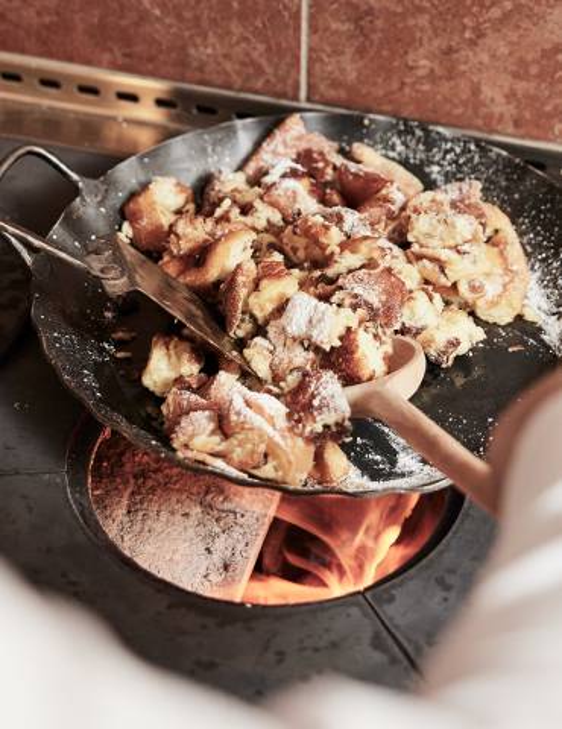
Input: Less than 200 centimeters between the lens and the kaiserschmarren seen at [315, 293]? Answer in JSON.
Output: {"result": true}
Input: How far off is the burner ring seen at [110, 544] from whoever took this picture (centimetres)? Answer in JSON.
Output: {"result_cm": 82.7}
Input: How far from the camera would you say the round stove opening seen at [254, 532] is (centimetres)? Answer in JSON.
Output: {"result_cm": 85.9}
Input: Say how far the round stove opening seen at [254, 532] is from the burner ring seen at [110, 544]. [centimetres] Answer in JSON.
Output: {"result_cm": 8.9}
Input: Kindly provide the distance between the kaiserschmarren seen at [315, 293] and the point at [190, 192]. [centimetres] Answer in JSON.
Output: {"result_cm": 15.1}
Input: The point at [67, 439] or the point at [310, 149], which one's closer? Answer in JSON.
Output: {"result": "point at [67, 439]"}
